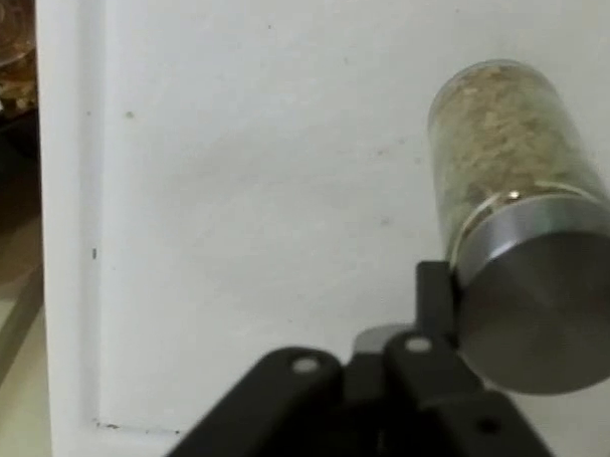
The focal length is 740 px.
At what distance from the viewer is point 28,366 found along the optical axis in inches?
22.91

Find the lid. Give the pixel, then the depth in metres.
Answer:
(559, 306), 0.141 metres

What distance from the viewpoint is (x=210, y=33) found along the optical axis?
0.244m

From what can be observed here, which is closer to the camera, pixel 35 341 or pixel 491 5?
pixel 491 5

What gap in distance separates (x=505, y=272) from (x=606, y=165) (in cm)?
14.9

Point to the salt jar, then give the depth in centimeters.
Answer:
(510, 136), 17.7 centimeters

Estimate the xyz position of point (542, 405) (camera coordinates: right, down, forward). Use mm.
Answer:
(112, 84, 335)

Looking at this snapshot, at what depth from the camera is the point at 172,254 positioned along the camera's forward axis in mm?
292

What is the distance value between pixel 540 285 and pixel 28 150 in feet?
1.314

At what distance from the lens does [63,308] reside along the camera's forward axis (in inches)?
12.15

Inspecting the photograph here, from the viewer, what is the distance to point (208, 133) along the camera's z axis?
263 millimetres

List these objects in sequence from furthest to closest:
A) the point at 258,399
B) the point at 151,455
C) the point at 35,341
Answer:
the point at 35,341
the point at 151,455
the point at 258,399

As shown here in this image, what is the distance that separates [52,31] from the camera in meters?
0.247

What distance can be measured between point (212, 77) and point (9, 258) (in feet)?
1.158

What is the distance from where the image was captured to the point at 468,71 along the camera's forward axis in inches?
9.39

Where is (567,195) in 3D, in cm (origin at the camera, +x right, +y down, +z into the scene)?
(5.4, -0.7, 14.5)

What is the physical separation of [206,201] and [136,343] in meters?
0.077

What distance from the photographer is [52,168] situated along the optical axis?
274 millimetres

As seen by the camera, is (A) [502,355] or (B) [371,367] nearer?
(B) [371,367]
